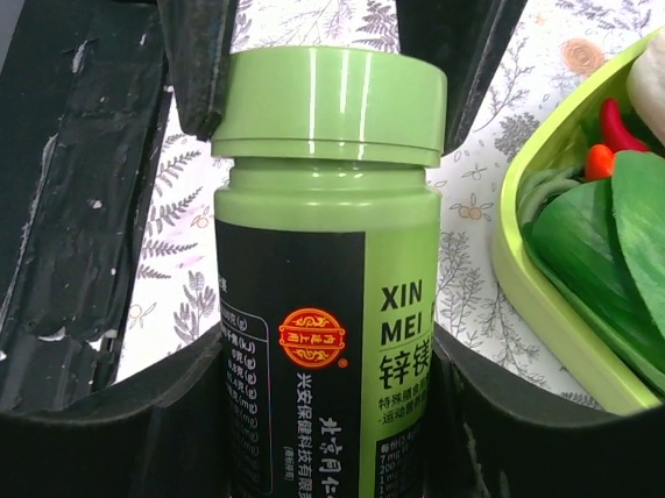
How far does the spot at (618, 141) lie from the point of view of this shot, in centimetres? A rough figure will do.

About 27 centimetres from the camera.

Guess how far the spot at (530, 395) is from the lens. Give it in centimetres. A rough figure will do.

The spot at (530, 395) sits about 8 centimetres away.

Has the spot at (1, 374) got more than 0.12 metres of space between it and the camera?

Yes

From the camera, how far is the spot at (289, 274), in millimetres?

Maybe 82 millimetres.

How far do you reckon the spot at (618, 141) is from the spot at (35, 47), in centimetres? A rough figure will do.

Around 43 centimetres.

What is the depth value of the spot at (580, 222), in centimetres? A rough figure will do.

It's roughly 21 centimetres from the lens.

